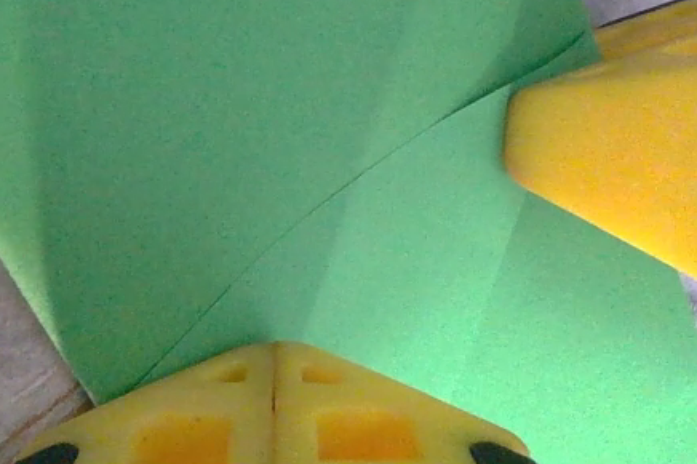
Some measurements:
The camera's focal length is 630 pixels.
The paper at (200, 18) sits 5.4cm from the gripper's fingertips.
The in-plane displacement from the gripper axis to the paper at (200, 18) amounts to 0.9cm to the left and 5.3cm up.
